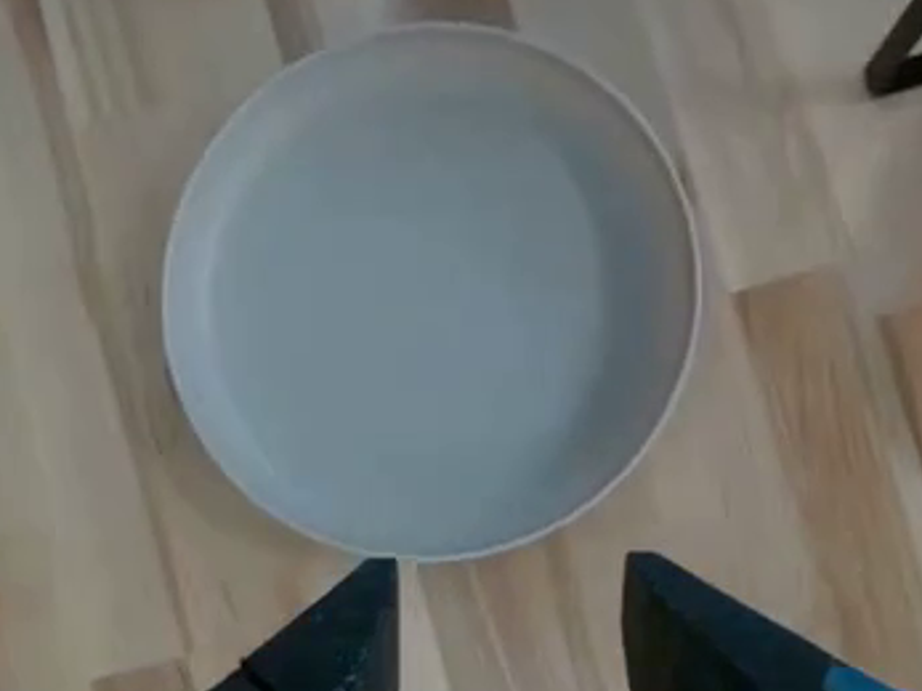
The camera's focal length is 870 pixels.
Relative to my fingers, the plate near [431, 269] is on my left.
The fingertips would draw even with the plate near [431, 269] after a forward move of 222 mm.
